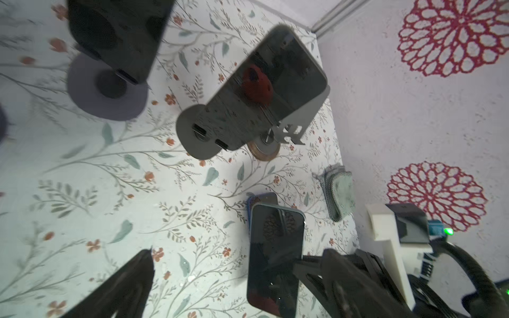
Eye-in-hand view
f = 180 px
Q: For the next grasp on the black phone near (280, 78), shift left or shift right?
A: Right
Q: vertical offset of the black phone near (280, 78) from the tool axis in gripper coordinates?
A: 74 millimeters up
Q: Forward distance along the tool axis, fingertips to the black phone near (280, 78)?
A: Approximately 116 millimeters
